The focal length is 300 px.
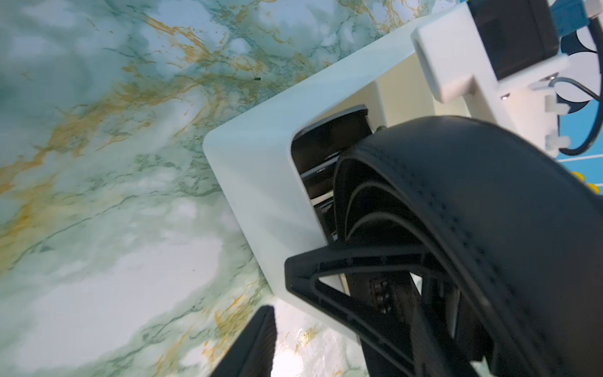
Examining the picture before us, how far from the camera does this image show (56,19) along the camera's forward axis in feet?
0.490

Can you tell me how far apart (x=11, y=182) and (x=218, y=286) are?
4.06 inches

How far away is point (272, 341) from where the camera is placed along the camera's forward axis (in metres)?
0.100

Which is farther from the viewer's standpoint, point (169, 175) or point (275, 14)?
point (275, 14)

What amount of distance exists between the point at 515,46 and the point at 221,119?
163 mm

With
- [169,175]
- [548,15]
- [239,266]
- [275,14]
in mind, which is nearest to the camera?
[548,15]

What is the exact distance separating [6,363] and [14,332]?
10mm

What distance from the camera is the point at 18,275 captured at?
0.141 meters

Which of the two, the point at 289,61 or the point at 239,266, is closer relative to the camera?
the point at 239,266

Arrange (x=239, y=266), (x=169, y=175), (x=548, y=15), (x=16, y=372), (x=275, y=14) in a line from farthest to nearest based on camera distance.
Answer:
(x=275, y=14) > (x=239, y=266) > (x=169, y=175) > (x=16, y=372) > (x=548, y=15)

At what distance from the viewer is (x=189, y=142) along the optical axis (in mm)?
184

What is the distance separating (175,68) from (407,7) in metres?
0.315

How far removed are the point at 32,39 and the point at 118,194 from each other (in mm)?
74

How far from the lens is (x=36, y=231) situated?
144 millimetres

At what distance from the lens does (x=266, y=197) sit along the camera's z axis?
0.152 m

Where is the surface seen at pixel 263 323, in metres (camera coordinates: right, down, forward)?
(-0.010, 0.035, 0.090)

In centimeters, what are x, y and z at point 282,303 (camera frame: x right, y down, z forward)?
(-1.1, 7.1, 21.4)

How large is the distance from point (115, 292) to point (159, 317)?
0.081 feet

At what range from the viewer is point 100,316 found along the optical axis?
0.155 meters

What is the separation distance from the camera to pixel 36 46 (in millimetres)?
145

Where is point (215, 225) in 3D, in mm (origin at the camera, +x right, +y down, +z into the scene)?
(-50, 20, 190)

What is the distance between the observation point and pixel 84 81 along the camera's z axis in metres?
0.155

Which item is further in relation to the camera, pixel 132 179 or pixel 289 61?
pixel 289 61
